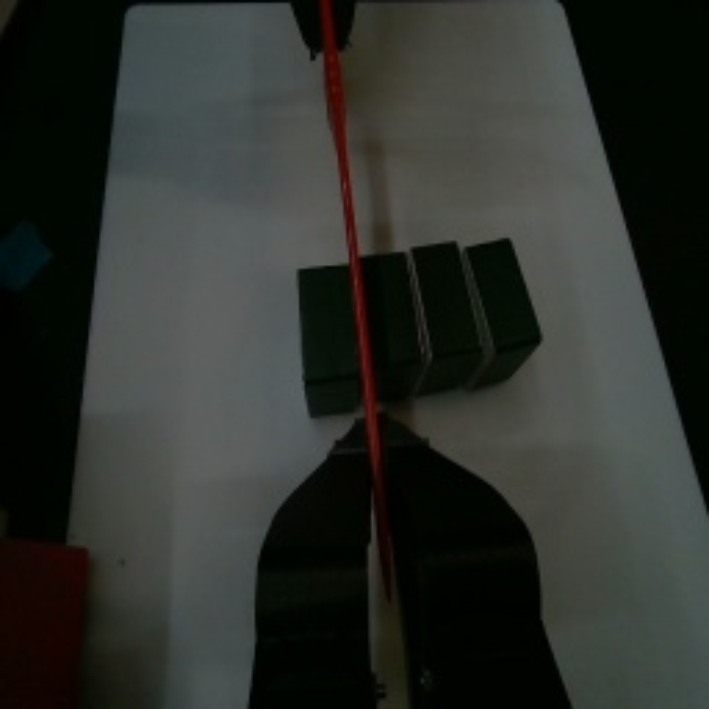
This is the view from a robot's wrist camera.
Q1. Can you measure point x=566, y=156 to the white board at x=195, y=278?
A1. 17.1 centimetres

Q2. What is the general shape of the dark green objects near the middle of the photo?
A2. The dark green objects are block-shaped, with flat rectangular faces.

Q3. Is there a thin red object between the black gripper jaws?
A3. Yes, a thin red object is between the black gripper jaws.

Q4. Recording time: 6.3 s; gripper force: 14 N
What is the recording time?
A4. 6.3 s

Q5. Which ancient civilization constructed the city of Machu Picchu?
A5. The Inca civilization

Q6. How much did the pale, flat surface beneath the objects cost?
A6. The photo does not show the price of the surface, so its cost cannot be determined.

